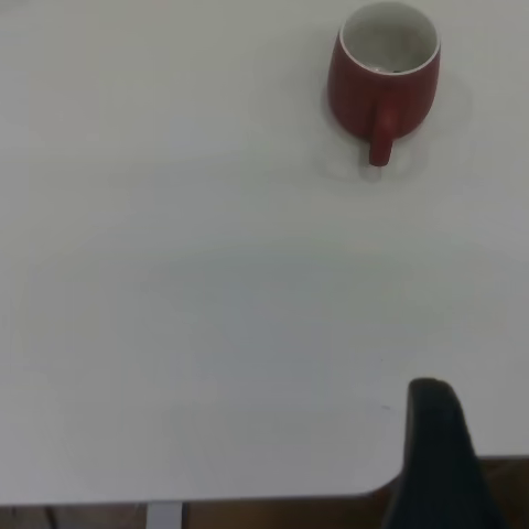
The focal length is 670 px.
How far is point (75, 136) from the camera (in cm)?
58.5
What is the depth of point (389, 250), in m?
0.552
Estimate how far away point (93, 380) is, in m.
0.505
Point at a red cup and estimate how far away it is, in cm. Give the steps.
Pixel: (384, 81)
Edges: (328, 72), (434, 93)
Apparent size = √((434 - 328)² + (93 - 72)²) = 108 px
Real size ≈ 8.9 cm
Distance = focal length · real size / apparent size = 670 · 8.9 / 108 = 55.2 cm
